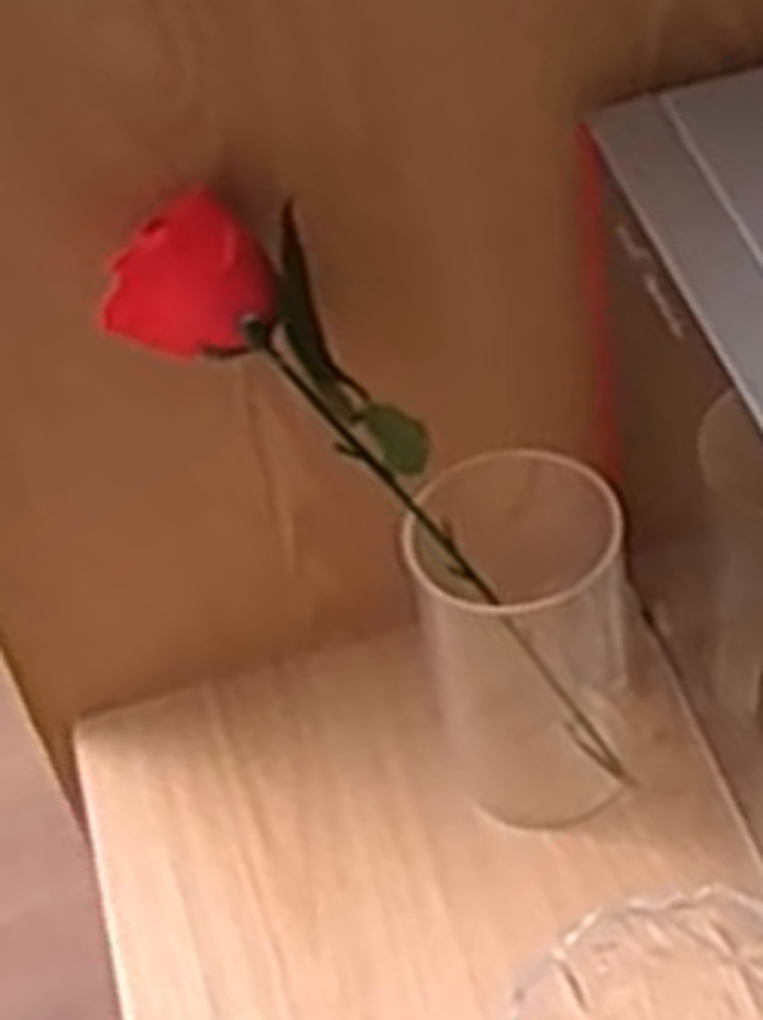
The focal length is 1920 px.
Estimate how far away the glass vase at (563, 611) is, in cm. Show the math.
Edges: (506, 448), (531, 828)
True size ≈ 16.0 cm
Size in pixels = √((531 - 506)² + (828 - 448)²) = 381 px
Distance = focal length × true size / size in pixels = 1920 × 16.0 / 381 = 80.6 cm
